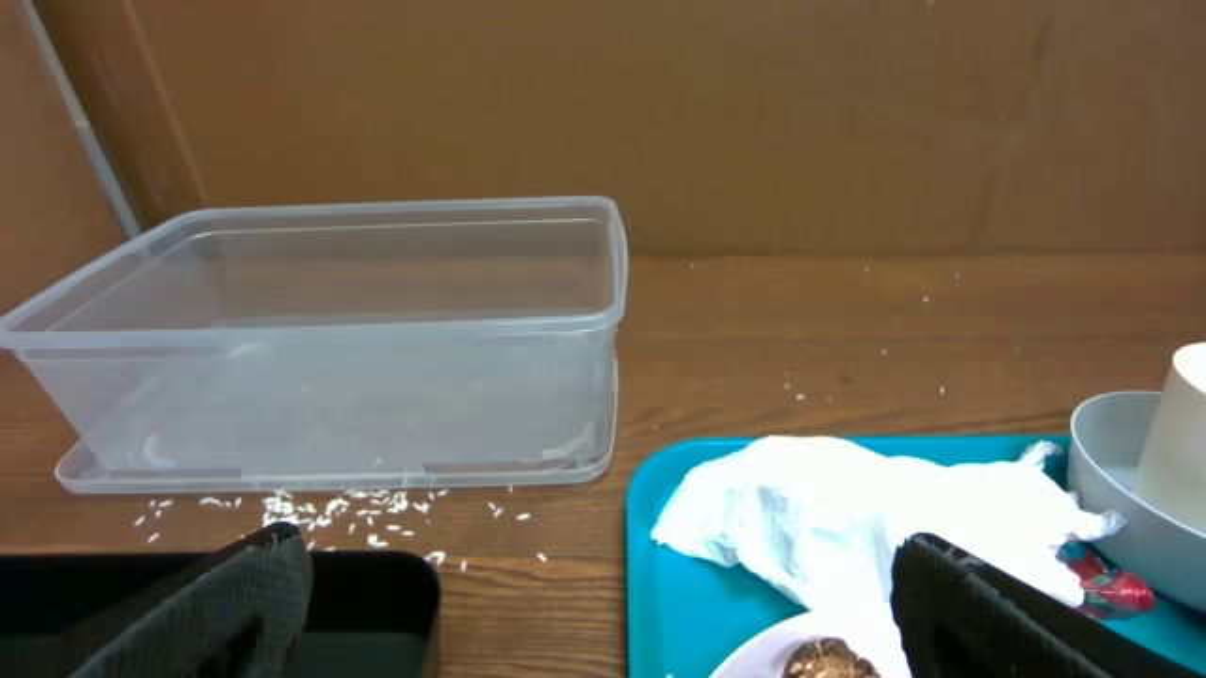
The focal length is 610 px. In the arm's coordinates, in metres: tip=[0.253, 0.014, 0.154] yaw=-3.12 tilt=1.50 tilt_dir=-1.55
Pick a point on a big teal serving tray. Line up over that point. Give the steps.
Big teal serving tray: pixel (701, 603)
Going straight down, the gripper lands: below the picture
Offset right in the picture ≈ 0.041 m
Offset up in the picture ≈ 0.109 m
Picture right, in the arm's axes = (cos(yaw), sin(yaw)) = (cos(-3.12), sin(-3.12)) = (-1.000, -0.022)
Picture up, in the arm's axes = (-sin(yaw), cos(yaw)) = (0.022, -1.000)
Move = offset right * picture right + offset up * picture up = 0.041 * (-1.000, -0.022) + 0.109 * (0.022, -1.000) = (-0.039, -0.110) m
Goal = tip + move = (0.253, 0.014) + (-0.039, -0.110) = (0.214, -0.096) m
Distance to move = sqrt((-0.039)^2 + (-0.110)^2) = 0.117 m
Lined up before moving (within 0.02 m)? 0.117 >= 0.02, so no
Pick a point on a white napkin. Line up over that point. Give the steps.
White napkin: pixel (801, 509)
Going straight down, the gripper lands: below the picture
Offset right in the picture ≈ 0.084 m
Offset up in the picture ≈ 0.126 m
Picture right, in the arm's axes = (cos(yaw), sin(yaw)) = (cos(-3.12), sin(-3.12)) = (-1.000, -0.022)
Picture up, in the arm's axes = (-sin(yaw), cos(yaw)) = (0.022, -1.000)
Move = offset right * picture right + offset up * picture up = 0.084 * (-1.000, -0.022) + 0.126 * (0.022, -1.000) = (-0.081, -0.128) m
Goal = tip + move = (0.253, 0.014) + (-0.081, -0.128) = (0.172, -0.114) m
Distance to move = sqrt((-0.081)^2 + (-0.128)^2) = 0.151 m
Lined up before moving (within 0.02 m)? 0.151 >= 0.02, so no
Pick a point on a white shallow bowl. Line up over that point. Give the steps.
White shallow bowl: pixel (1157, 547)
Going straight down, the gripper lands: below the picture
Offset right in the picture ≈ 0.228 m
Offset up in the picture ≈ 0.109 m
Picture right, in the arm's axes = (cos(yaw), sin(yaw)) = (cos(-3.12), sin(-3.12)) = (-1.000, -0.022)
Picture up, in the arm's axes = (-sin(yaw), cos(yaw)) = (0.022, -1.000)
Move = offset right * picture right + offset up * picture up = 0.228 * (-1.000, -0.022) + 0.109 * (0.022, -1.000) = (-0.226, -0.114) m
Goal = tip + move = (0.253, 0.014) + (-0.226, -0.114) = (0.027, -0.100) m
Distance to move = sqrt((-0.226)^2 + (-0.114)^2) = 0.253 m
Lined up before moving (within 0.02 m)? 0.253 >= 0.02, so no
